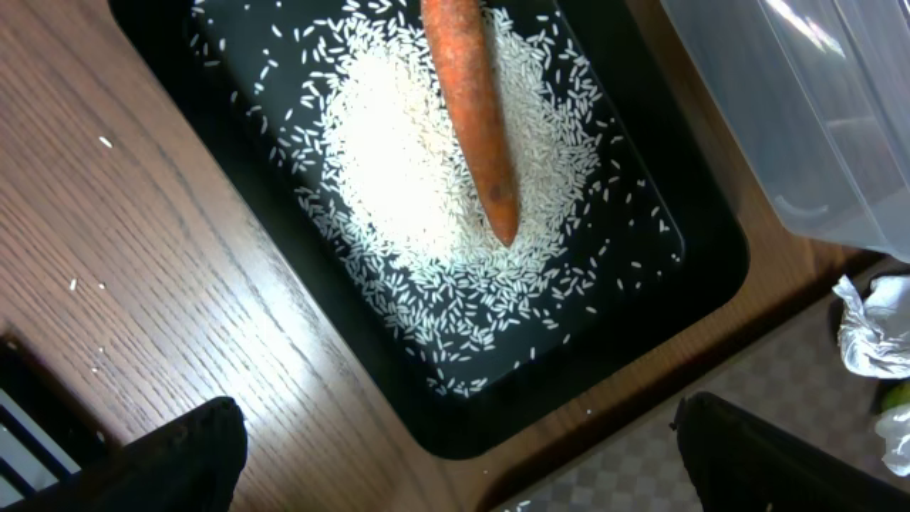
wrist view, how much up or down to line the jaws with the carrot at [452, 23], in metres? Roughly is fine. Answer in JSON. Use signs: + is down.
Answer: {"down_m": -0.08}
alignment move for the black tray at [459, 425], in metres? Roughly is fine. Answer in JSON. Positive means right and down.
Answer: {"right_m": 0.00, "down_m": 0.12}
